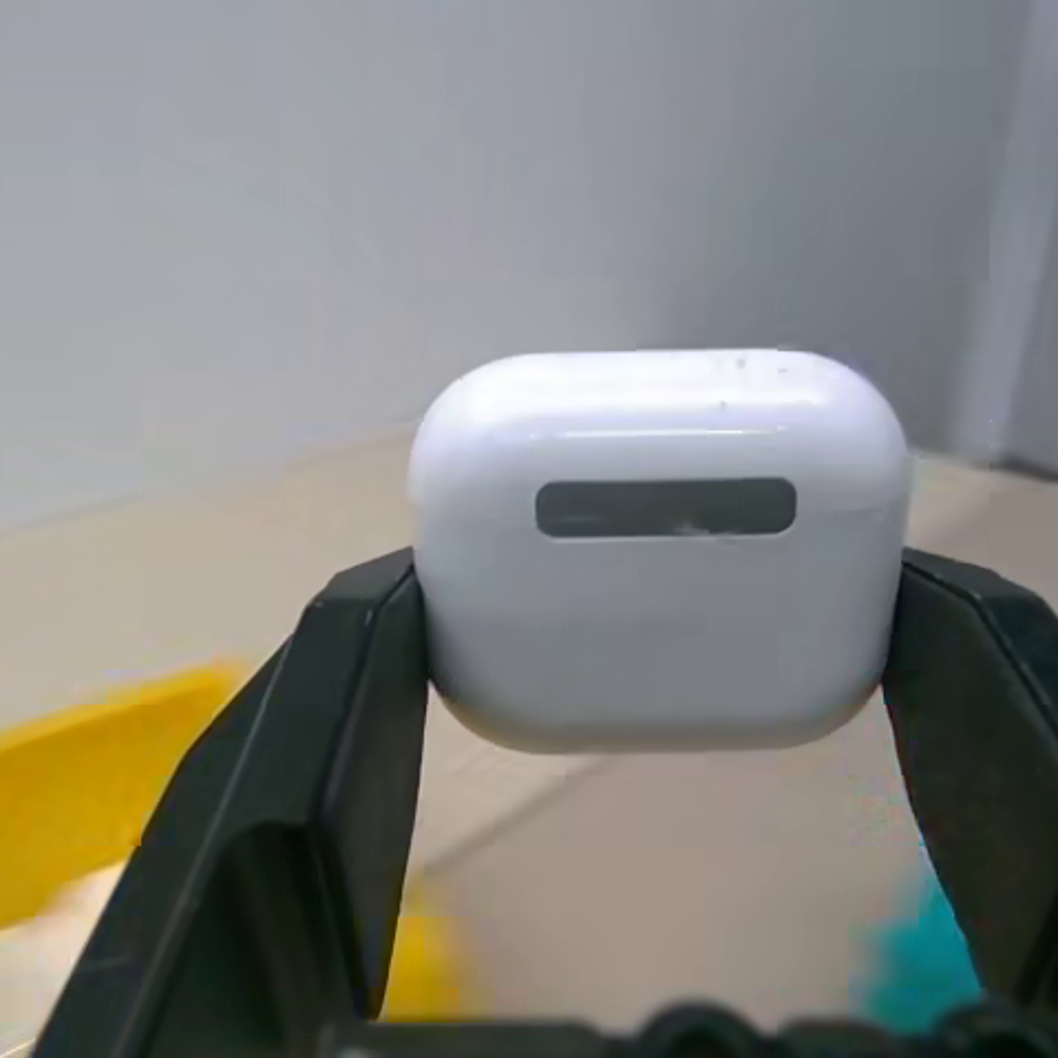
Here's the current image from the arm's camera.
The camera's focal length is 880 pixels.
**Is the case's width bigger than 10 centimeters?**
No.

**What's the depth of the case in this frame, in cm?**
8.3

